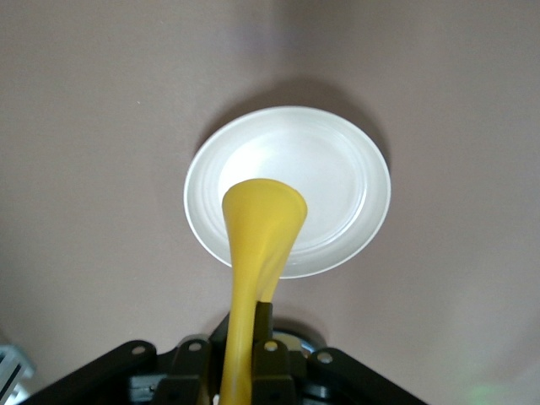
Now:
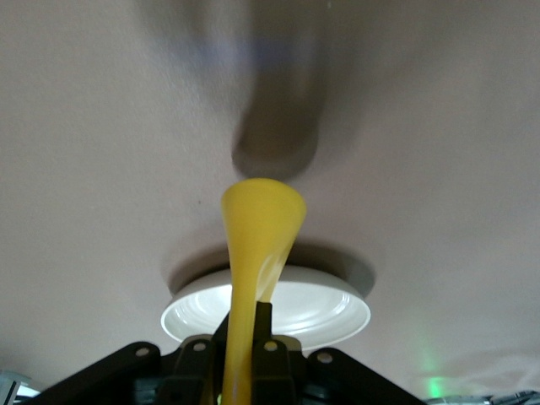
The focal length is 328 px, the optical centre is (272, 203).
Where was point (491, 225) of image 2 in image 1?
[517, 51]
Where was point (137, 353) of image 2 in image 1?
on the gripper
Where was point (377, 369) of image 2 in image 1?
[422, 350]
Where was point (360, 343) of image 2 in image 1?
[402, 285]
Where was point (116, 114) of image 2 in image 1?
out of view
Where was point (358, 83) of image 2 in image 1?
out of view
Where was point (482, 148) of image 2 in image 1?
out of view
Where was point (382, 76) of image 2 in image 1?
out of view
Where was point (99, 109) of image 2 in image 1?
out of view
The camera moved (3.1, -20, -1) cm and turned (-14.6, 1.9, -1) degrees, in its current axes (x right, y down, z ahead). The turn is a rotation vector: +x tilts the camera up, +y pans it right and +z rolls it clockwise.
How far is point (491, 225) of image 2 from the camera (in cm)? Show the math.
Match in image 1: (517, 51)
Lens distortion: small
With the camera's turn undone = (517, 51) rotated by (14.6, -1.9, 1) degrees = (544, -56)
Disparity in y = -56 - 225 = -281 px
Pixels from centre = -56 - 203 = -259 px
Depth = (focal length · move down - pixels from centre · move ahead) / disparity = (328 · (-20) - (-259) · (-1)) / (-281) = (-6560 - 259) / (-281) = -6819 / (-281) = 24.3 cm
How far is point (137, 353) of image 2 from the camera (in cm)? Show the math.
Match in image 1: it moves with the camera, so can't triangulate
Depth ≈ 11.1 cm
